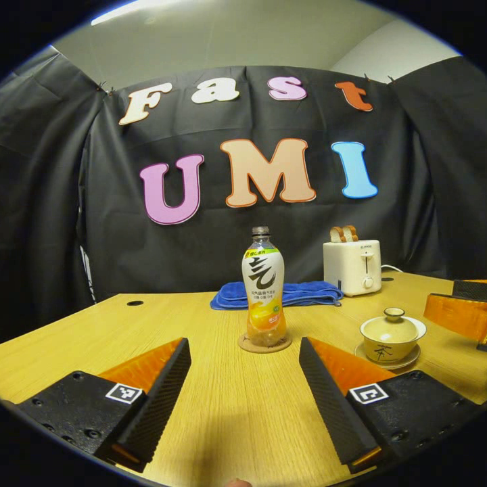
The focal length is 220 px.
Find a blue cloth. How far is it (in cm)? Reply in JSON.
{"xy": [305, 293], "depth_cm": 52.7}
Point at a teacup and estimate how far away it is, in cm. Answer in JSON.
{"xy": [389, 327], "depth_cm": 21.8}
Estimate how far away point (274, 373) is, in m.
0.234
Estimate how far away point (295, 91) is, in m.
0.766
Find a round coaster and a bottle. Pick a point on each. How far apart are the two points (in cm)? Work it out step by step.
Round coaster: at (245, 343), depth ≈ 32.3 cm
Bottle: at (263, 269), depth ≈ 29.0 cm
Gap across the image ≈ 14.8 cm
Depth gap = 32.3 − 29.0 = 3.3 cm
Straight-line distance = √(gap across the image² + depth gap²) = √(14.8² + 3.3²) = 15.2 cm
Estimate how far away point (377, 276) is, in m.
0.510
